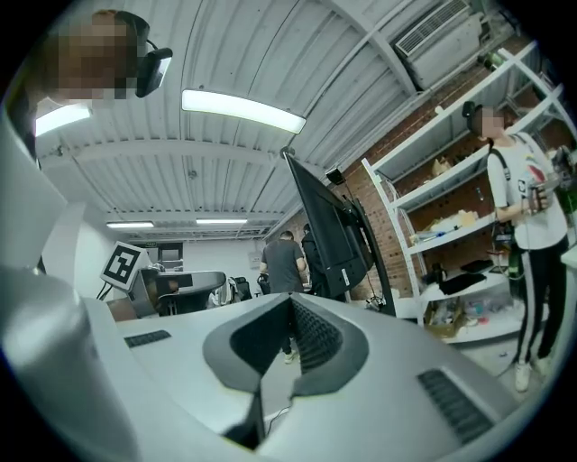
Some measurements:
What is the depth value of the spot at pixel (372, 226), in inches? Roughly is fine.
71 inches.

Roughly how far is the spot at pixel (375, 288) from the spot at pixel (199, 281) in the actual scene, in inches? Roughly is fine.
89 inches.

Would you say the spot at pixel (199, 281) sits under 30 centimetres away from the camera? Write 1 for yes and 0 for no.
1

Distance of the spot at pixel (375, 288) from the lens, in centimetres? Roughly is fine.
174 centimetres.

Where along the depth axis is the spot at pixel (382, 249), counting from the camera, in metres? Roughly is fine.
1.68 metres.

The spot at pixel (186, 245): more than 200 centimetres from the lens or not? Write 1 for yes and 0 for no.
1

